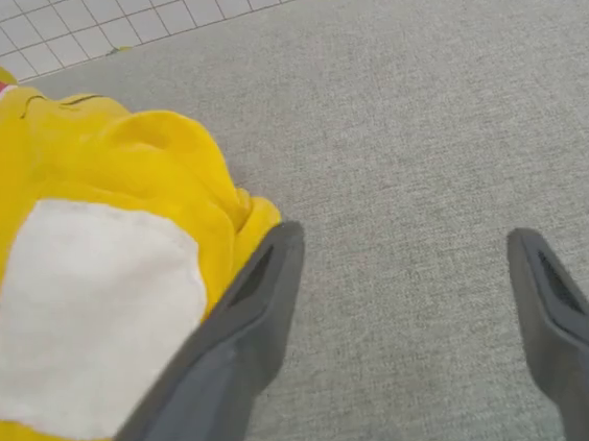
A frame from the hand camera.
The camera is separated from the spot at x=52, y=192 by 14.9 cm.
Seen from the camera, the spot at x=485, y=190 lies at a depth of 15.9 cm.
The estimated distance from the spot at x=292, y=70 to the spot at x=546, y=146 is 13.9 cm.
